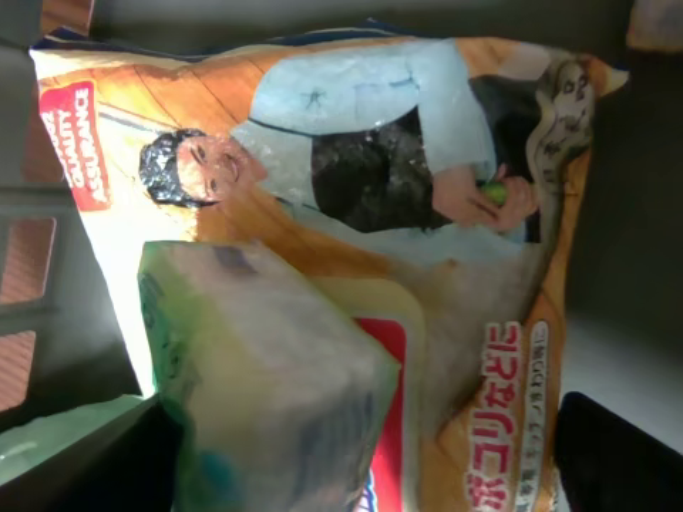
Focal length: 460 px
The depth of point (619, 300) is 4.2 inches.
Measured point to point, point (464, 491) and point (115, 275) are 3.7 inches apart.
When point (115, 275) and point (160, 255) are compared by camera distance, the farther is point (115, 275).
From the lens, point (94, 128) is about 4.3 inches away.
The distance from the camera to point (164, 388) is 3.1 inches.
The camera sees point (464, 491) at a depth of 3.5 inches.
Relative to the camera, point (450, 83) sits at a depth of 3.2 inches.
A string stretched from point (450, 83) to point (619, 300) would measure 2.6 inches.
